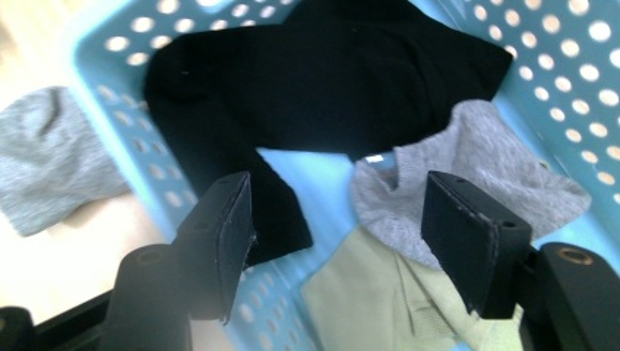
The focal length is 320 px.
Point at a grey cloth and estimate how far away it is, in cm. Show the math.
Pixel: (59, 173)
Edges: (17, 100), (71, 213)
Size in pixels = sqrt((71 - 17)^2 + (213 - 100)^2) = 125 px
Real size ≈ 7.6 cm
Depth = focal length * real size / size in pixels = 320 * 7.6 / 125 = 19.5 cm
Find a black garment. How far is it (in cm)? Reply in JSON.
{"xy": [345, 82], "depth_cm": 19.6}
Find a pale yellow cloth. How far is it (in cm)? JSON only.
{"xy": [383, 303], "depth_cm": 19.6}
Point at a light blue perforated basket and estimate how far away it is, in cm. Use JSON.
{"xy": [556, 100], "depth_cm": 17.6}
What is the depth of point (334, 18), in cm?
19.8
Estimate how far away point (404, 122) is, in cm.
18.9
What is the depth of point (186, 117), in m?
0.18
